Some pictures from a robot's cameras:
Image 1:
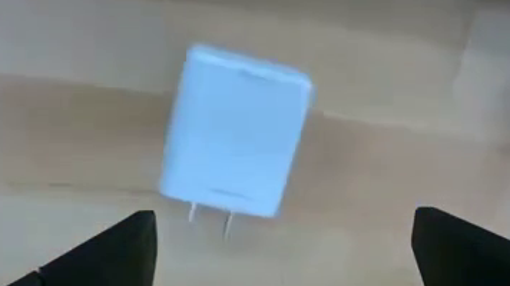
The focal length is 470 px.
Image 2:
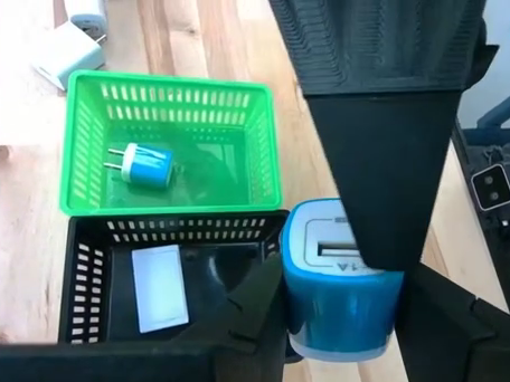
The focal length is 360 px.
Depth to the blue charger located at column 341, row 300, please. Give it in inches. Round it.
Around 3 inches.
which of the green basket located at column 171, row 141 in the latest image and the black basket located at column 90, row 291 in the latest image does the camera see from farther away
That's the green basket.
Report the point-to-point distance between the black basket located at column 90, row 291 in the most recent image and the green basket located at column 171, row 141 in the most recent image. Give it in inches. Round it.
Looks like 6 inches.
